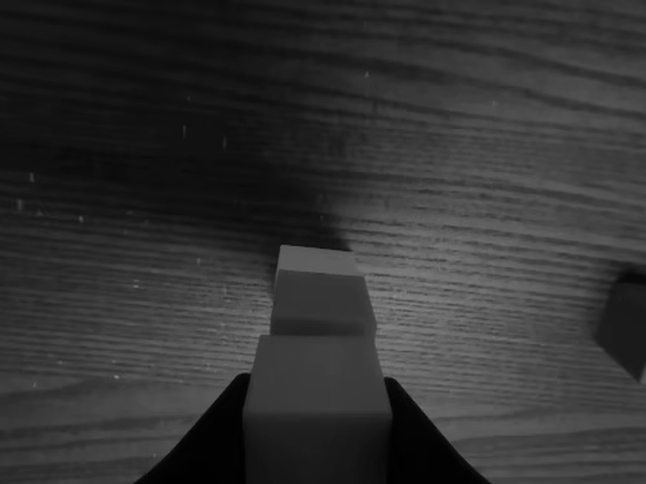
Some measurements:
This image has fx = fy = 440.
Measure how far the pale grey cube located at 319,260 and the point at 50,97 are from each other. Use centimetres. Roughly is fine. 10cm.
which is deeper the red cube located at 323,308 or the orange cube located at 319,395 The red cube.
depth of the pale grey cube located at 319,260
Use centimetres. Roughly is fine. 15cm.
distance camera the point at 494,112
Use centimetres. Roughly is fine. 14cm.
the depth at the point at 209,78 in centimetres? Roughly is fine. 13cm.
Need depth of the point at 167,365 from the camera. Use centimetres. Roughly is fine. 17cm.
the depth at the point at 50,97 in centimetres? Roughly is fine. 13cm.
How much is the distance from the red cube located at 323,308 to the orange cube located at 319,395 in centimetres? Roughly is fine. 3cm.
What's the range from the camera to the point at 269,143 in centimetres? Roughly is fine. 14cm.
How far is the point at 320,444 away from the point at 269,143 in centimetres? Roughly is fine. 9cm.
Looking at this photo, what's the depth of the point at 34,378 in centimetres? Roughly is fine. 17cm.
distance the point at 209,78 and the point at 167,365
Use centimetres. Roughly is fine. 11cm.
